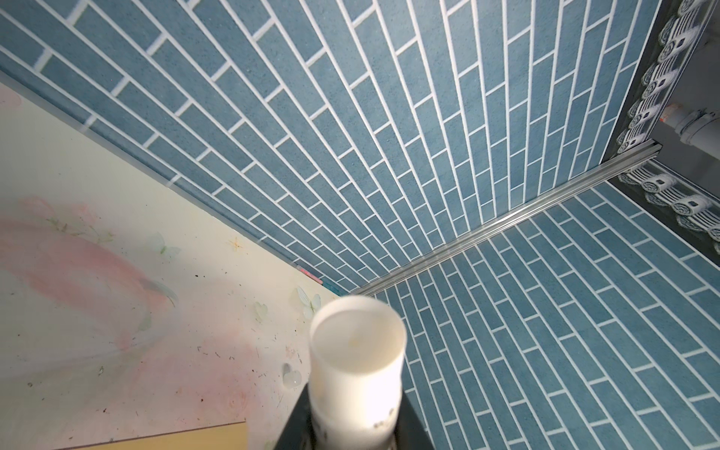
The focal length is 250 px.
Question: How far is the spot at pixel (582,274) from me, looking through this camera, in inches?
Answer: 24.8 in

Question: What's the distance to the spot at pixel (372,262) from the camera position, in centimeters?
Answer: 80.6 cm

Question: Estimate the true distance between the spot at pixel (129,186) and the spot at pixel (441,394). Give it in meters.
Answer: 0.789 m

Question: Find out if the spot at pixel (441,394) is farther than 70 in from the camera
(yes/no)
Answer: no

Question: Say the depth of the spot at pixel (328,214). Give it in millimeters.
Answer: 612 mm

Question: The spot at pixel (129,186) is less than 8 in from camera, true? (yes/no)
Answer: no

